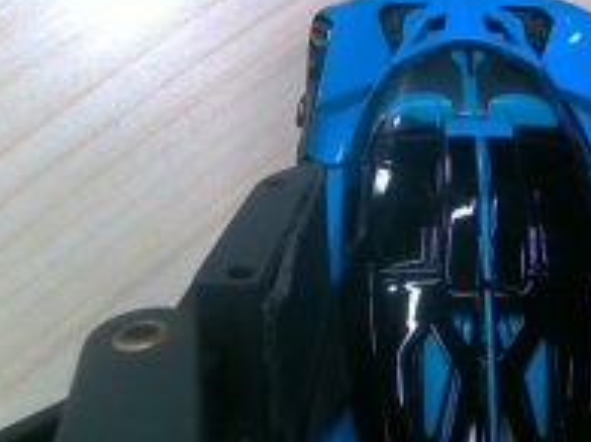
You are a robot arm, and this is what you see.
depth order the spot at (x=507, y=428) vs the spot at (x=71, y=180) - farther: the spot at (x=71, y=180)
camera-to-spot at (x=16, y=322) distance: 5.5 inches
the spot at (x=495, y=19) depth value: 4.9 inches
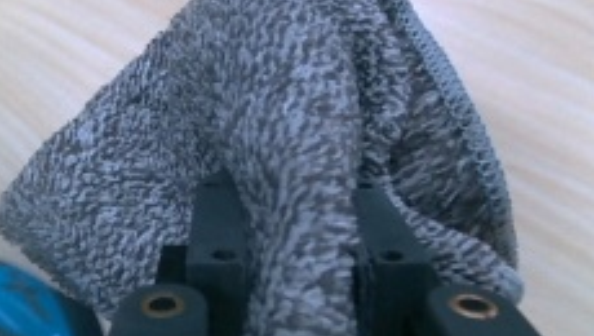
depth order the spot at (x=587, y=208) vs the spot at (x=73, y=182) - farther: the spot at (x=587, y=208)
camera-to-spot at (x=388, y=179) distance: 4.8 inches
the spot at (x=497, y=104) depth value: 9.4 inches
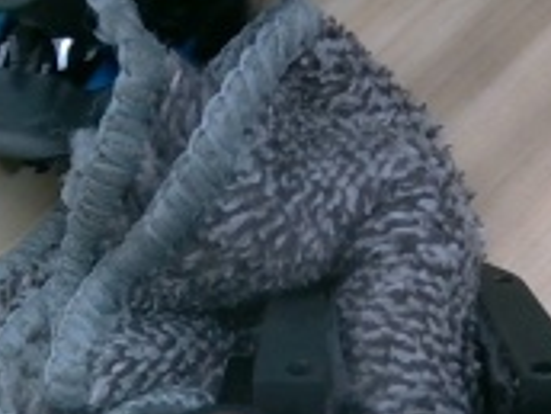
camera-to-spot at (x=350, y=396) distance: 2.8 inches
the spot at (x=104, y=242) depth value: 3.3 inches
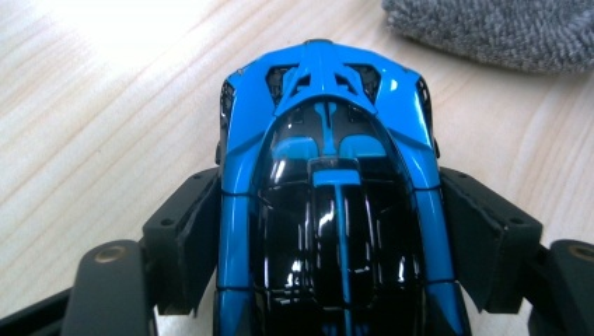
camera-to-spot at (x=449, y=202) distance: 3.1 inches
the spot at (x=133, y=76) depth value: 5.0 inches
